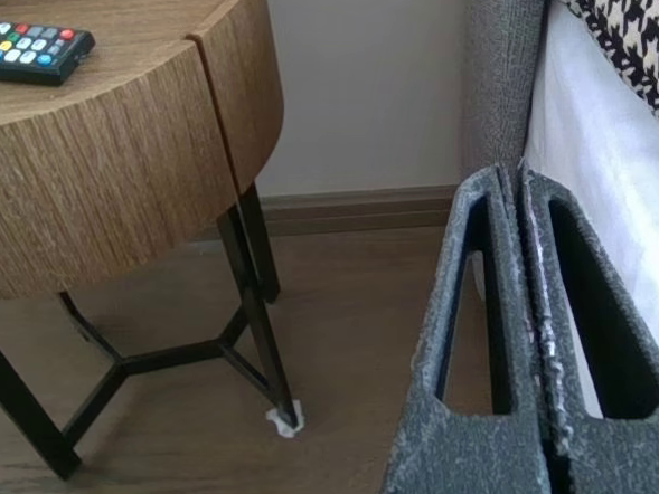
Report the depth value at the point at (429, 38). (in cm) 92.6cm.
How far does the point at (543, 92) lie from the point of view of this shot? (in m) 0.591m.
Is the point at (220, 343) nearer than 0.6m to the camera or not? No.
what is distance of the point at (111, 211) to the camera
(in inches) 21.3in.
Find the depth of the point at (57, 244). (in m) 0.541m.
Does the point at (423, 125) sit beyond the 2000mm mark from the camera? No.
